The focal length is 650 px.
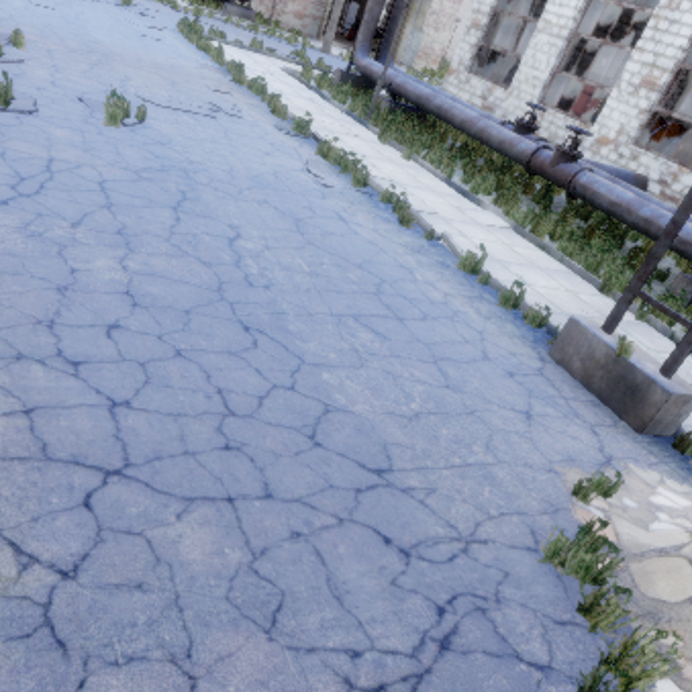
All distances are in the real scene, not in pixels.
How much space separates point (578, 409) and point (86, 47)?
52.9 ft

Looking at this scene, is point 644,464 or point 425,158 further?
point 425,158

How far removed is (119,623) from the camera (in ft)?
10.8

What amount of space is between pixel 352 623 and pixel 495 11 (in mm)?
27552

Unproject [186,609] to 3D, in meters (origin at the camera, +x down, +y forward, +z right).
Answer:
(1.53, 3.53, -0.93)

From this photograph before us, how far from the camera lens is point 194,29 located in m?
25.6

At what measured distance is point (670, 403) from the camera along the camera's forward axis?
779cm

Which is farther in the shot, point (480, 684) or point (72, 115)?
point (72, 115)

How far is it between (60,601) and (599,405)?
22.5 feet

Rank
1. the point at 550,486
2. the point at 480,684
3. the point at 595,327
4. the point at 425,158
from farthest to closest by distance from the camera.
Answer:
the point at 425,158 > the point at 595,327 > the point at 550,486 > the point at 480,684

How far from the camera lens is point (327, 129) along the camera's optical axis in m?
18.8

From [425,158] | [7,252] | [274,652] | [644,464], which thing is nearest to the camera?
[274,652]

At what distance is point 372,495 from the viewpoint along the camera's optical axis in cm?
514

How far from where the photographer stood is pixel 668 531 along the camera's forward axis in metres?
5.90

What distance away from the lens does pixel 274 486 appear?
481 cm

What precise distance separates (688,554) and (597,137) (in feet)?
62.7

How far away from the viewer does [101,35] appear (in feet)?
66.8

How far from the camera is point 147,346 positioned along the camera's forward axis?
5974 millimetres

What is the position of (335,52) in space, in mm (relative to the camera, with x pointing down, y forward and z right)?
(-16400, 41504, -947)

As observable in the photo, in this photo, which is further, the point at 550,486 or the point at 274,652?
the point at 550,486

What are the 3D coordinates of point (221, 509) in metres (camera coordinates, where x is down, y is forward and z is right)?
(1.15, 4.38, -0.88)

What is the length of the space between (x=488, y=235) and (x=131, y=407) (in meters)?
10.5

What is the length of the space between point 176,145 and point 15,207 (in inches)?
203
